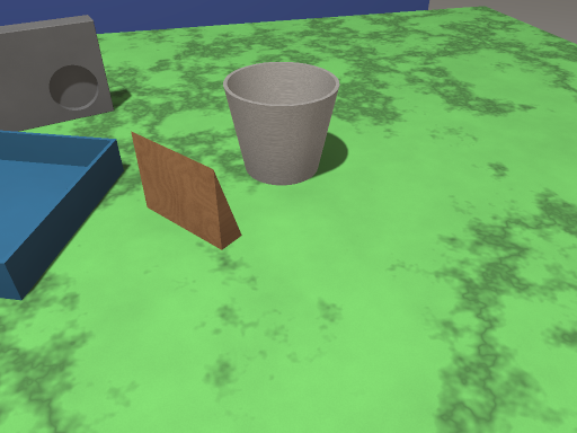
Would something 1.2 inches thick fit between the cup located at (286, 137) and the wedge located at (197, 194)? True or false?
true
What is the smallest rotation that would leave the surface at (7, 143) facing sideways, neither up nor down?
around 0°
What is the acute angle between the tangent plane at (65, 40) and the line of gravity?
around 0°
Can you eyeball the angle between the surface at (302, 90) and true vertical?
around 11°
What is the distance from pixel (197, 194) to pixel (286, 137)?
around 3.4 inches
